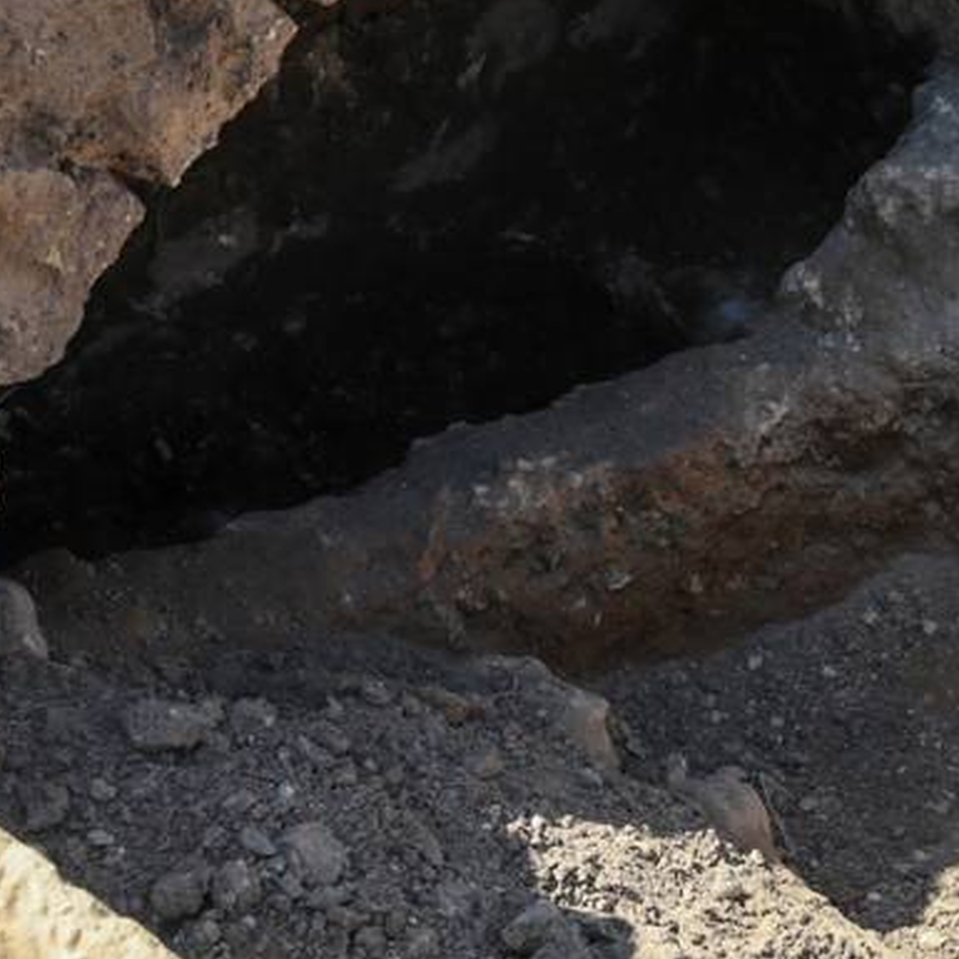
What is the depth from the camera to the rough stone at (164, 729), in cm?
309.2
